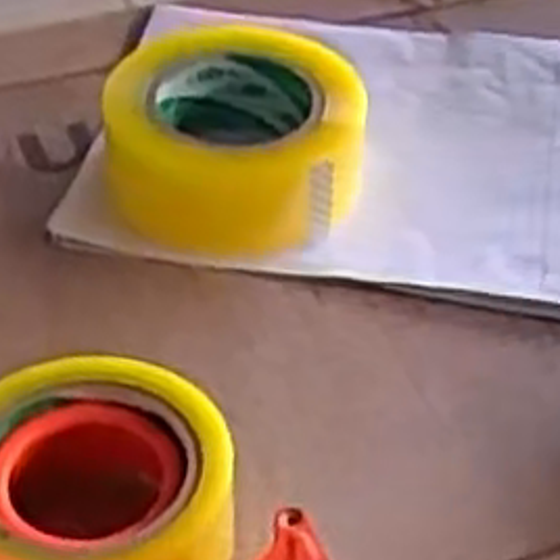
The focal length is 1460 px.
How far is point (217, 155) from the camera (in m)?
0.689
